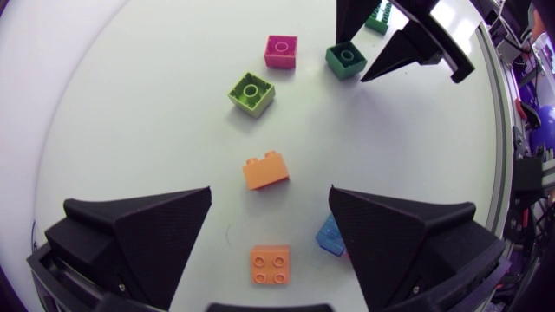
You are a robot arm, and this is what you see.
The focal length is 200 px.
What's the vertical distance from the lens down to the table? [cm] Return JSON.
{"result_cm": 17.4}
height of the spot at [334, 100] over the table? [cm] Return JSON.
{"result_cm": 0.0}
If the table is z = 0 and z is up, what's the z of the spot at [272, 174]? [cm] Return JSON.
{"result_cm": 3.1}
